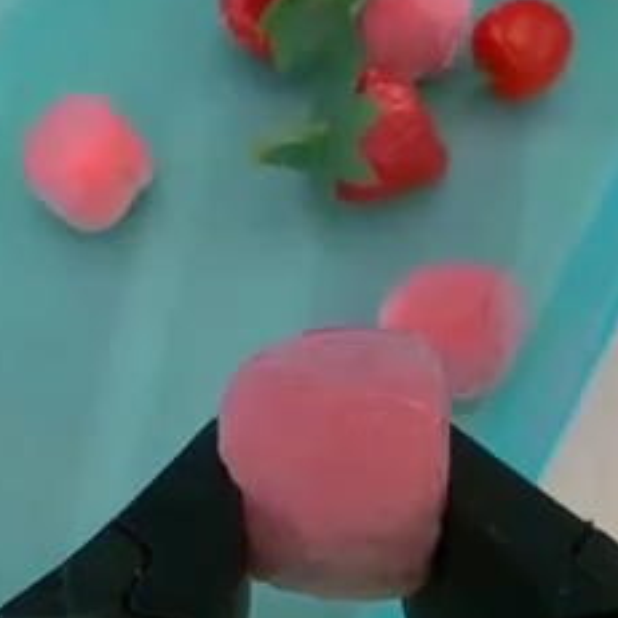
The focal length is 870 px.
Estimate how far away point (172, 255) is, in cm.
22.4
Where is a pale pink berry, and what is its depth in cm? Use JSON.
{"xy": [338, 458], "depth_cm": 8.6}
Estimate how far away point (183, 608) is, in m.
0.060
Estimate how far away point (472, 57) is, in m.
0.229
